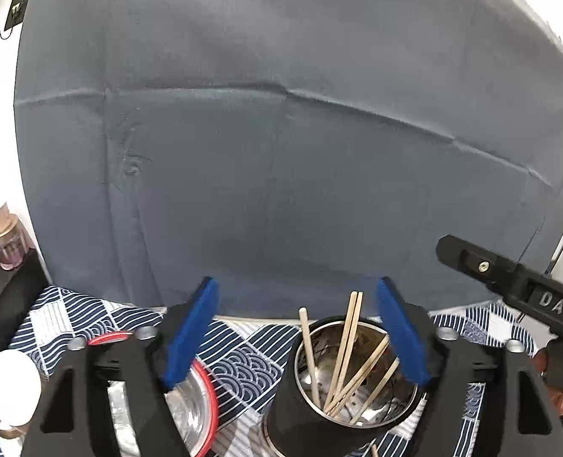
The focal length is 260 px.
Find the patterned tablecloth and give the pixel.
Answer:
(236,356)

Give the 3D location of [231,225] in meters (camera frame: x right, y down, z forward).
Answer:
(-0.056, -0.003, 0.292)

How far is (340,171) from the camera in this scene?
0.268 metres

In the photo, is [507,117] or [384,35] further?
[507,117]

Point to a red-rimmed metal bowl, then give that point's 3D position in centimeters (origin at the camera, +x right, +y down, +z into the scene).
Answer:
[194,411], at (-8.9, 18.6, 20.6)

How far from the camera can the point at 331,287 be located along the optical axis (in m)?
0.357

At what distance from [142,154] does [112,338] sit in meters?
0.214

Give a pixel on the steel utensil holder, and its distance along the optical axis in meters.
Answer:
(303,424), 0.146 meters

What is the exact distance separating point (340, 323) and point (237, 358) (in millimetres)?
186

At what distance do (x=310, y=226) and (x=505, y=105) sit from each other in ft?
1.088

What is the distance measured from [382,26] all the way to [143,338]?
307 millimetres

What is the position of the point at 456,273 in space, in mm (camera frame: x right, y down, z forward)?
(306, 84, 381)

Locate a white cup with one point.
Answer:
(12, 388)

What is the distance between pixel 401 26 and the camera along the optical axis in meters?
0.189

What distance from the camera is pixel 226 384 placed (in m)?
0.283

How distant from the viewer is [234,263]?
1.051 ft

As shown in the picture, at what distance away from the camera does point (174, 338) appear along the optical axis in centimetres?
8.3

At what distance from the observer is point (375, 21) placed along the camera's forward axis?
188 millimetres

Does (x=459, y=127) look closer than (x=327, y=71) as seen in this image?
No

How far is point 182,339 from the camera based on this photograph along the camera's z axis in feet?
0.275

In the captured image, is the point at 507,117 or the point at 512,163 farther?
the point at 512,163
